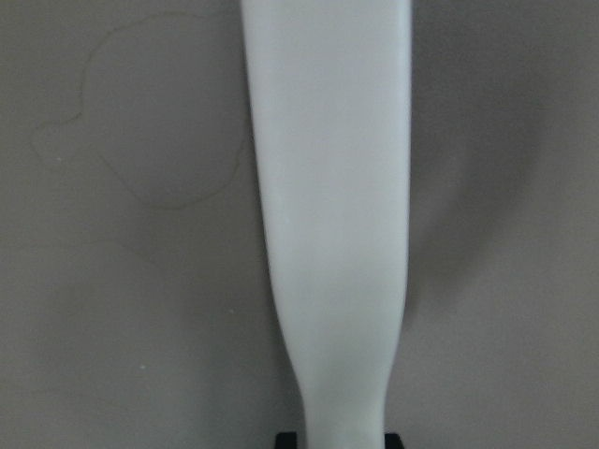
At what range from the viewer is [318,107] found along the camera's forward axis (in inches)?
4.17

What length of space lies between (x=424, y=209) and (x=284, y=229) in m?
0.073

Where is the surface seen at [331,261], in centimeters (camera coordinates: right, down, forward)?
(0.8, 1.0, 11.7)

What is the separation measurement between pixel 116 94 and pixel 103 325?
0.096m

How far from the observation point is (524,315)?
17.8 centimetres

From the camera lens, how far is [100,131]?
16.0 centimetres

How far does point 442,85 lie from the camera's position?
0.153 m

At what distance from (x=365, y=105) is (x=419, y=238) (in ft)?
0.259

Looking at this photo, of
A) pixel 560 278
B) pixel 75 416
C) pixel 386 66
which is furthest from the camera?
pixel 75 416

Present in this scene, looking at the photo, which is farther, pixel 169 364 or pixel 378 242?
pixel 169 364

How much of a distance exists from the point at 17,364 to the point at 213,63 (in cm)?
15.7

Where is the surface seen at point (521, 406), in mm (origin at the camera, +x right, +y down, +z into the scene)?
(98, 81, 191)

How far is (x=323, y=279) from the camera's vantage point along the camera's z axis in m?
0.119

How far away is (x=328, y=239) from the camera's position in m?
0.116

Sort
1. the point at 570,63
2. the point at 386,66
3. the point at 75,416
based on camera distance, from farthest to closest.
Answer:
the point at 75,416 → the point at 570,63 → the point at 386,66

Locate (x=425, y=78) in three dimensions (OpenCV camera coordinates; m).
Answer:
(0.044, -0.051, 0.152)

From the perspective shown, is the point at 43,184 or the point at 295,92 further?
the point at 43,184

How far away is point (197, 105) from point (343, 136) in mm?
71

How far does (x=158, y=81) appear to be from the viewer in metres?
0.155

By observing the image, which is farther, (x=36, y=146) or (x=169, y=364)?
(x=169, y=364)

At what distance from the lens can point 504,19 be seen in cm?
14.6

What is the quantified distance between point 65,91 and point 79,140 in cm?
1.8

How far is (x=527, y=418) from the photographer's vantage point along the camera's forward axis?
193 mm
